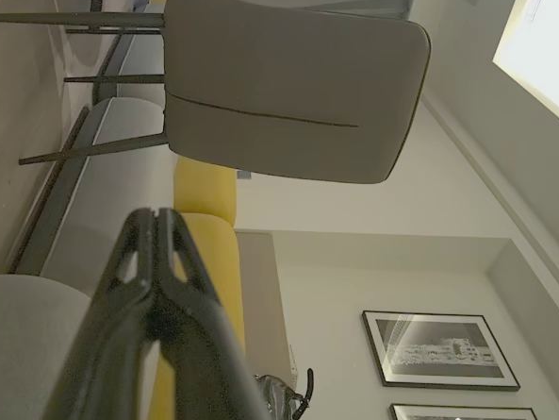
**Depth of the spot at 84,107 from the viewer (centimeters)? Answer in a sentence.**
The camera is 166 cm from the spot at 84,107.

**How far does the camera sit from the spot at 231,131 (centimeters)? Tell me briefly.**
Roughly 108 cm.

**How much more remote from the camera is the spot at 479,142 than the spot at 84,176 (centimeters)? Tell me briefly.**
Close to 233 cm.

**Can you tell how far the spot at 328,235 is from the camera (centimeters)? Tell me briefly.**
Depth: 281 cm.

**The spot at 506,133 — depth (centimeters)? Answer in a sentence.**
I'd estimate 339 cm.

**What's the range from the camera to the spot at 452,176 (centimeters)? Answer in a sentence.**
The spot at 452,176 sits about 341 cm away.

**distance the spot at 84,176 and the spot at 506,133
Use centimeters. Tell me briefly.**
Close to 295 cm.

